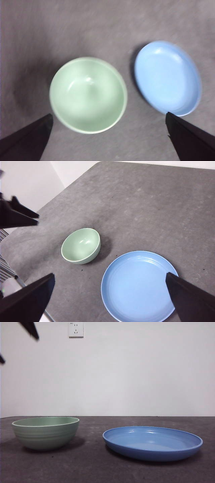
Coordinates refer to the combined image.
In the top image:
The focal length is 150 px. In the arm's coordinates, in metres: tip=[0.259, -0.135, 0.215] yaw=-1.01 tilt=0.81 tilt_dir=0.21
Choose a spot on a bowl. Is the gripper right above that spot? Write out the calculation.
Bowl: pixel (88, 95)
Spot straight below the gripper: (81, 131)
Error right in the picture ≈ 0.019 m
Error up in the picture ≈ 0.077 m
Picture right, in the arm's axes = (cos(yaw), sin(yaw)) = (cos(-1.01), sin(-1.01)) = (0.532, -0.847)
Picture up, in the arm's axes = (-sin(yaw), cos(yaw)) = (0.847, 0.532)
Move = error right × picture right + error up × picture up = 0.019 × (0.532, -0.847) + 0.077 × (0.847, 0.532) = (0.075, 0.025) m
New position = tip + move = (0.259, -0.135) + (0.075, 0.025) = (0.334, -0.110) m
Length of the move = √(0.075² + 0.025²) = 0.079 m
Lined up (within 0.02 m)? 0.079 ≥ 0.02, so no
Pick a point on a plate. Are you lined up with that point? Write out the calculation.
Plate: pixel (168, 78)
Spot straight below the gripper: (81, 131)
Error right in the picture ≈ 0.231 m
Error up in the picture ≈ 0.142 m
Picture right, in the arm's axes = (cos(yaw), sin(yaw)) = (cos(-1.01), sin(-1.01)) = (0.532, -0.847)
Picture up, in the arm's axes = (-sin(yaw), cos(yaw)) = (0.847, 0.532)
Move = error right × picture right + error up × picture up = 0.231 × (0.532, -0.847) + 0.142 × (0.847, 0.532) = (0.243, -0.120) m
New position = tip + move = (0.259, -0.135) + (0.243, -0.120) = (0.502, -0.255) m
Length of the move = √(0.243² + (-0.120)²) = 0.271 m
Lined up (within 0.02 m)? 0.271 ≥ 0.02, so no
